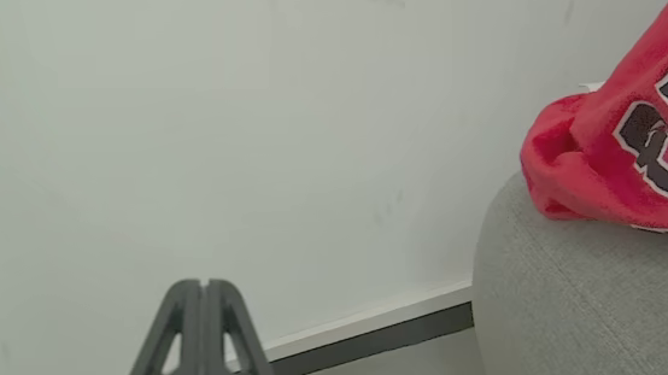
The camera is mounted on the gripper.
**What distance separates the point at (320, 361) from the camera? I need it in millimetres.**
807

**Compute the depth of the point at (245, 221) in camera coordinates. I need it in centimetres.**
71.2

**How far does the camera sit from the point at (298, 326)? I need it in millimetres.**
784

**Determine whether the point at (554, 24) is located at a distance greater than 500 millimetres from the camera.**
yes

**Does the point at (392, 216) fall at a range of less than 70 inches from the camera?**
yes

